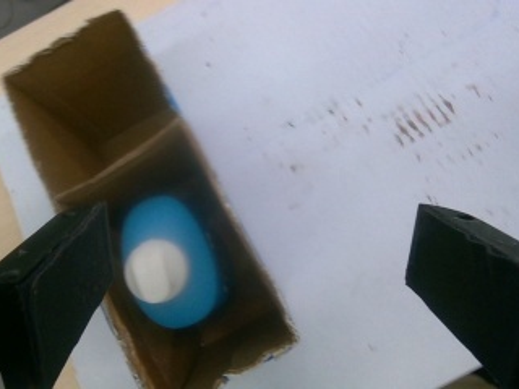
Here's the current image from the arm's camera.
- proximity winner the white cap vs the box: white cap
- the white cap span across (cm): 3.2
